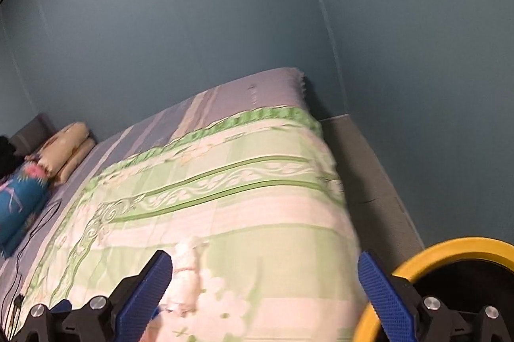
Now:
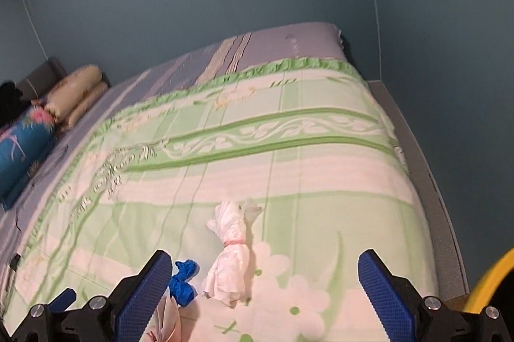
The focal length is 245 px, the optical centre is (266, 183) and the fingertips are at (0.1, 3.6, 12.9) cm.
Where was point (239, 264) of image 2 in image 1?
[186, 284]
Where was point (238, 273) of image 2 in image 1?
[185, 290]
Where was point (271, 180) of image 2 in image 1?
[214, 222]
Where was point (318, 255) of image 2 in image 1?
[245, 275]
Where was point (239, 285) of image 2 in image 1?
[186, 299]
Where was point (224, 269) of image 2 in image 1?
[175, 287]
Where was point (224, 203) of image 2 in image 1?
[180, 242]
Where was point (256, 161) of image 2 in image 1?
[206, 208]
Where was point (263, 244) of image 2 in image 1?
[207, 270]
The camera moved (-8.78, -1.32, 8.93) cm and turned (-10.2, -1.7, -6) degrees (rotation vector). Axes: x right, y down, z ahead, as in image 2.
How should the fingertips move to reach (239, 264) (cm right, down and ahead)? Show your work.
Match in image 1: (186, 284)
Lens distortion: too large to triangulate
Depth by eye ≈ 25.4 cm
Right of the camera ≈ -2.9 cm
Down from the camera ≈ 8.7 cm
From the fingertips = (right, down, depth) - fingertips = (-2.9, 8.7, 25.4) - (0.1, 3.6, 12.9) = (-3.0, 5.1, 12.5) cm
Would the fingertips close on that exact spot? no
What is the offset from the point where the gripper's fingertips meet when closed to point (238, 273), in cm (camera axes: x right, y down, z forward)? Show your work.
Match in image 1: (185, 290)
Lens distortion: too large to triangulate
Depth by eye ≈ 24.6 cm
Right of the camera ≈ -3.0 cm
Down from the camera ≈ 9.5 cm
From the fingertips = (right, down, depth) - fingertips = (-3.0, 9.5, 24.6) - (0.1, 3.6, 12.9) = (-3.1, 5.9, 11.7) cm
Would the fingertips close on that exact spot? no
